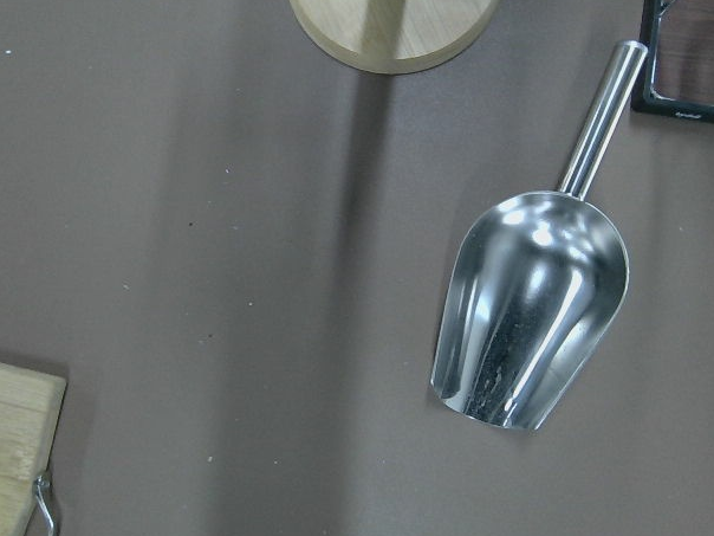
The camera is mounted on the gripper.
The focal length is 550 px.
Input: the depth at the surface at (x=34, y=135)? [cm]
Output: approx. 38.5 cm
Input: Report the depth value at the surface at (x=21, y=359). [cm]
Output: approx. 37.3 cm
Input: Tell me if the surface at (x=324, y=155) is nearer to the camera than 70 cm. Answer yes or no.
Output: yes
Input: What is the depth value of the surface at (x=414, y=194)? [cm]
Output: approx. 36.9 cm
